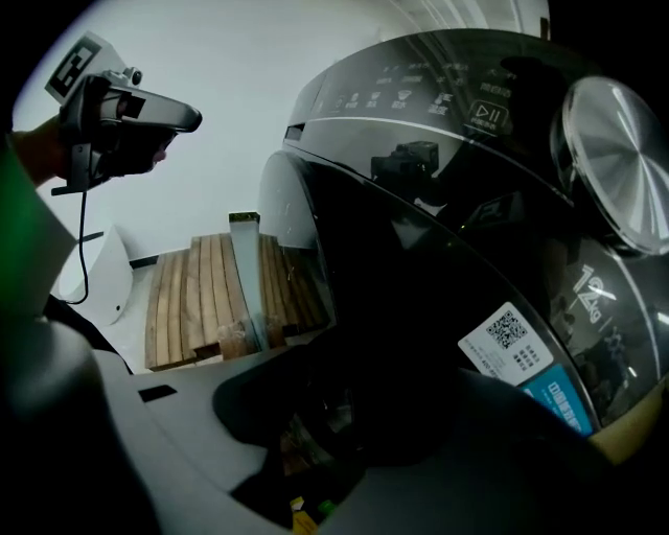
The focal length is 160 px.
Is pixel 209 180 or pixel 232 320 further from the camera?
pixel 209 180

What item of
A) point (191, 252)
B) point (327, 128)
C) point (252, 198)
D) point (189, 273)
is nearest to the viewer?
point (327, 128)

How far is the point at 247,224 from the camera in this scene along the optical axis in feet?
4.357

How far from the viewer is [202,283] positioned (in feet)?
2.696

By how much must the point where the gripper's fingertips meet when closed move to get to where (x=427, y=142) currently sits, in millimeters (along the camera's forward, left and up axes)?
(-48, -52, 115)

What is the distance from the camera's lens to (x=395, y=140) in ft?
0.238

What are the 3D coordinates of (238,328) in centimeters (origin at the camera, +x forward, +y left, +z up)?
(66.1, 45.7, -28.6)

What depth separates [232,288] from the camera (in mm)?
872

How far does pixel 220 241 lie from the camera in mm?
1133

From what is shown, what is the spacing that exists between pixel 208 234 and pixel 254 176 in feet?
2.182

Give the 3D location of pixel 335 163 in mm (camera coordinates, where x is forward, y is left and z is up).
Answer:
(133, 0, 100)

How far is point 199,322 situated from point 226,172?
1.081 m

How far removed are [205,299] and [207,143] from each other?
42.22 inches

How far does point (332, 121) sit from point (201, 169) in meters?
1.364

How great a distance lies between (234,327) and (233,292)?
0.278m

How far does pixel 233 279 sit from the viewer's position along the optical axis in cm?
92.3

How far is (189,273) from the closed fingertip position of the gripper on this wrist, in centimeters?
120.9

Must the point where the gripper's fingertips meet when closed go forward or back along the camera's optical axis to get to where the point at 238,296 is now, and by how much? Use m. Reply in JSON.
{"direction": "forward", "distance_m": 0.744}

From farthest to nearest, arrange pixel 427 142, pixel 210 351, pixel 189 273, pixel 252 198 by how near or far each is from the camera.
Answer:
pixel 252 198, pixel 189 273, pixel 210 351, pixel 427 142

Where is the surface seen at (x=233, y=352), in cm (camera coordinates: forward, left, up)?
(56.1, 43.2, -35.9)

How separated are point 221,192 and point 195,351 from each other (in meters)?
1.154

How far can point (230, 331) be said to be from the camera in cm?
63.2

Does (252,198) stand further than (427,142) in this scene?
Yes

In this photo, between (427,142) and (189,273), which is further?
(189,273)

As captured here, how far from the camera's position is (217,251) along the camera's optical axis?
1054 millimetres

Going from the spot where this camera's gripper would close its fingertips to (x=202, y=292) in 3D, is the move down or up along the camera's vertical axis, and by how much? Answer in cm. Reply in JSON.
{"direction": "down", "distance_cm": 8.7}

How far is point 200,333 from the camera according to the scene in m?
0.621
